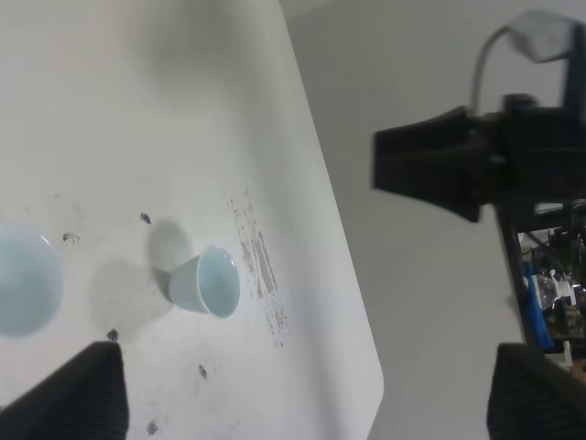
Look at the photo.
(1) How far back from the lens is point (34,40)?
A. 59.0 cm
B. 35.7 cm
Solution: B
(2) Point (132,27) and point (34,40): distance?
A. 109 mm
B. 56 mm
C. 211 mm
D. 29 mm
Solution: A
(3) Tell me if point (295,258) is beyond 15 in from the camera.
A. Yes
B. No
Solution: A
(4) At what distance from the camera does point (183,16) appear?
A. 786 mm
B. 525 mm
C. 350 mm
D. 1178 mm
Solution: B
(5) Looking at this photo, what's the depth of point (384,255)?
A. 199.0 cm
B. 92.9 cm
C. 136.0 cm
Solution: B
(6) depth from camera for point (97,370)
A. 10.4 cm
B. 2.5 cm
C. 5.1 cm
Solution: A
